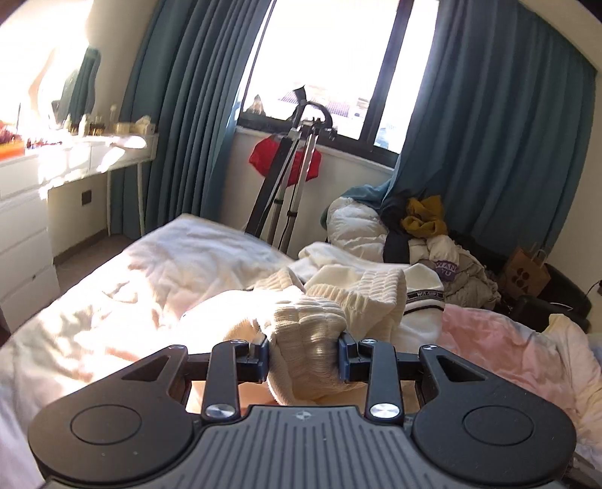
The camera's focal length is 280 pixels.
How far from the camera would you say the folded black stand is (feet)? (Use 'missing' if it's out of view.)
The camera is 2.9 ft from the folded black stand.
